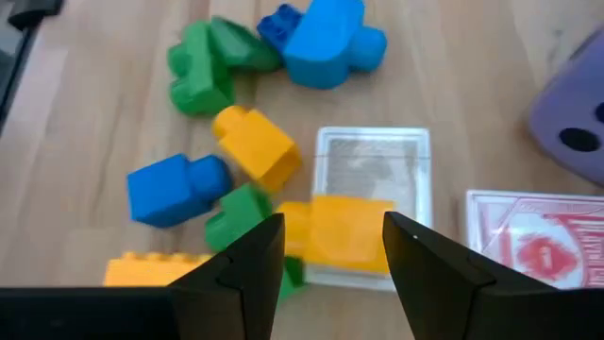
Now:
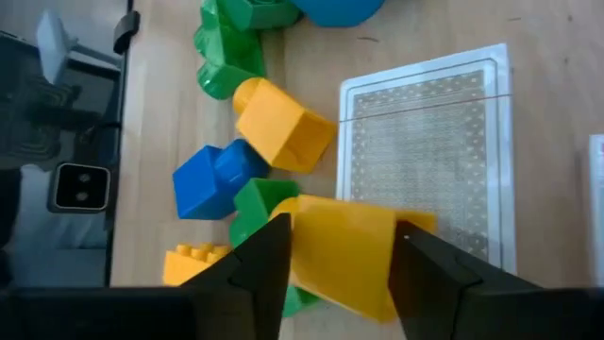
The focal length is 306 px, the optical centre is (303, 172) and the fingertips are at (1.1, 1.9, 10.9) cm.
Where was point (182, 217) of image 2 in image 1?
[136, 220]
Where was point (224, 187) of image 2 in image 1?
[197, 194]
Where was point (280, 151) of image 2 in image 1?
[269, 170]
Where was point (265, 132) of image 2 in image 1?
[255, 153]
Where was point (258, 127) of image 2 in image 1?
[247, 148]
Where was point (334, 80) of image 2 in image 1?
[305, 124]
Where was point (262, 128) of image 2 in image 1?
[252, 149]
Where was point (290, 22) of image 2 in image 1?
[268, 70]
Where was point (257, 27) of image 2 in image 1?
[244, 66]
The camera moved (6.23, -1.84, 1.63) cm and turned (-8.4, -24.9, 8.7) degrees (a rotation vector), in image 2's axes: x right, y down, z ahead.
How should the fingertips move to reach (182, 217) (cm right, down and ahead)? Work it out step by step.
Match in image 1: (136, 220)
Lens distortion: small
Without the rotation = (136, 220) rotated by (8.4, 24.9, -8.7) degrees = (289, 183)
Parallax in x = 289 - 182 = 107 px
Pixels from centre = 289 - 303 = -14 px
Depth = (focal length * move right - pixels from centre * move ahead) / parallax = (306 * 6.23 - (-14) * 1.63) / 107 = (1906.38 - (-22.82)) / 107 = 1929.2 / 107 = 18.0 cm
Right of the camera = (x - centre x) * depth / focal length = (182 - 303) * 18.0 / 306 = -7.1 cm
Down from the camera = (y - centre y) * depth / focal length = (217 - 172) * 18.0 / 306 = 2.6 cm
Offset = (right, down, depth) - fingertips = (-7.1, 2.6, 18.0) - (1.1, 1.9, 10.9) = (-8.2, 0.7, 7.1) cm
Would closing now pinch that exact spot? no
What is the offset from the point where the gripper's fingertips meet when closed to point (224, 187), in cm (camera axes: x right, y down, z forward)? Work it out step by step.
Match in image 1: (197, 194)
Lens distortion: small
Without the rotation = (197, 194) rotated by (8.4, 24.9, -8.7) degrees = (335, 154)
Parallax in x = 335 - 224 = 111 px
Pixels from centre = 335 - 303 = 32 px
Depth = (focal length * move right - pixels from centre * move ahead) / parallax = (306 * 6.23 - 32 * 1.63) / 111 = (1906.38 - 52.16) / 111 = 1854.22 / 111 = 16.7 cm
Right of the camera = (x - centre x) * depth / focal length = (224 - 303) * 16.7 / 306 = -4.3 cm
Down from the camera = (y - centre y) * depth / focal length = (187 - 172) * 16.7 / 306 = 0.8 cm
Offset = (right, down, depth) - fingertips = (-4.3, 0.8, 16.7) - (1.1, 1.9, 10.9) = (-5.4, -1.1, 5.8) cm
Would closing now pinch that exact spot? no
